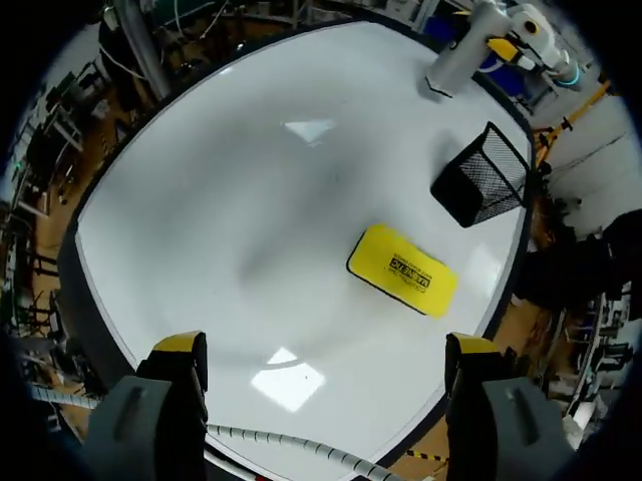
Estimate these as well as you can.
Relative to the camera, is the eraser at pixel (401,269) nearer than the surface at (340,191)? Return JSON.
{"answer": true}

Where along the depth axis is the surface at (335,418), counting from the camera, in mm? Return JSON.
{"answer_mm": 169}

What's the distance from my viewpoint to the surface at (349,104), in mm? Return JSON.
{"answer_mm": 247}

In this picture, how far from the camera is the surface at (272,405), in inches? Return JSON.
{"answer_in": 6.5}

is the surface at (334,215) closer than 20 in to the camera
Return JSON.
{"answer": true}

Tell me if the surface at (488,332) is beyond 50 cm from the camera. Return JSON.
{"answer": false}

